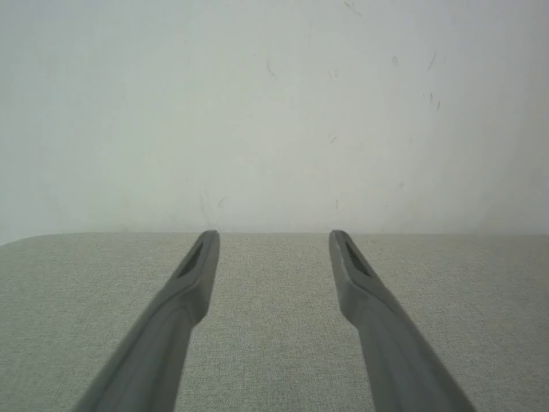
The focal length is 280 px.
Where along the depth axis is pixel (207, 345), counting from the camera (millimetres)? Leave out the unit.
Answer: 238
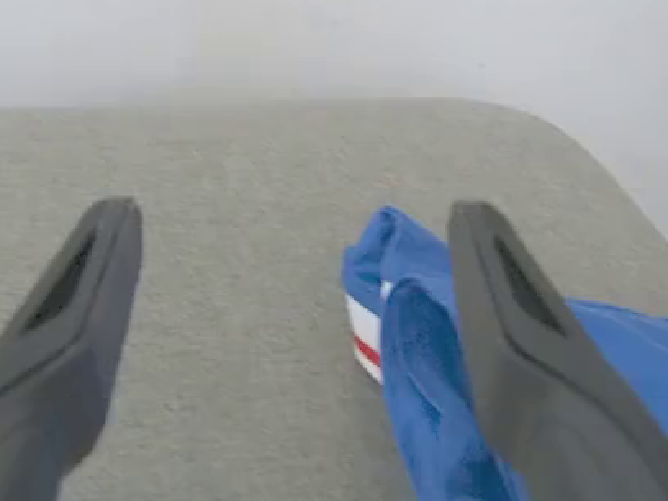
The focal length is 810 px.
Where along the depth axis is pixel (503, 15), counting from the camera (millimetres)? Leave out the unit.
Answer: 564
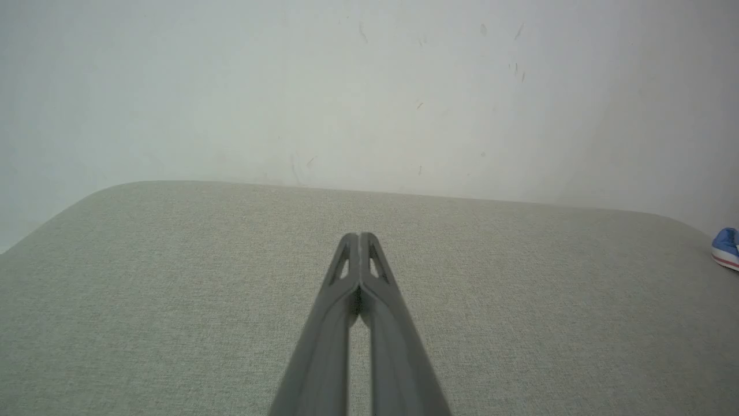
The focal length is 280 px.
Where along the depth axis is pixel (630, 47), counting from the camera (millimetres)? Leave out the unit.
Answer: 482
